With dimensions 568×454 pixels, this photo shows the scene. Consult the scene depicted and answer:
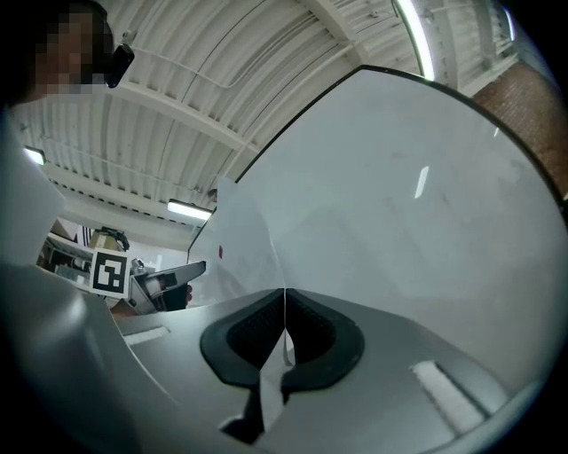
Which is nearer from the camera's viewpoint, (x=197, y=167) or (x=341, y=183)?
(x=341, y=183)

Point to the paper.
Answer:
[248,239]

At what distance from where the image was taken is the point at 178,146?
1.18 meters

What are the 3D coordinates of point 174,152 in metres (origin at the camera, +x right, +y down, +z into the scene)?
(-1.289, -0.849, 1.204)

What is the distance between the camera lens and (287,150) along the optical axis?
0.962 ft

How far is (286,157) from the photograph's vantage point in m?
0.29

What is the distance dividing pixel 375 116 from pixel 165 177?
220.2 centimetres

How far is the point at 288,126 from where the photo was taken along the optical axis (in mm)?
312

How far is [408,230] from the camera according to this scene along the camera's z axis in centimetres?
11.7

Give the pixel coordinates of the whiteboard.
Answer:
[400, 205]

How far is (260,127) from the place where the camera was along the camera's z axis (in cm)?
108.0

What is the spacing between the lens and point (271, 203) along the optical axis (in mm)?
286

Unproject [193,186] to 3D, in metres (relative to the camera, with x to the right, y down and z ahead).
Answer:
(-1.289, -0.536, 1.675)

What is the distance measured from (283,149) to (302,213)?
0.604 ft

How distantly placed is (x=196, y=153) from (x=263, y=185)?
1.59 metres

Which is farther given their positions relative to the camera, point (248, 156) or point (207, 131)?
point (248, 156)

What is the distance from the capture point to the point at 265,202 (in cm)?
30.1

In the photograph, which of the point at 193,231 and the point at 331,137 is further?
the point at 193,231

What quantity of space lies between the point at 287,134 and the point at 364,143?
0.681 ft
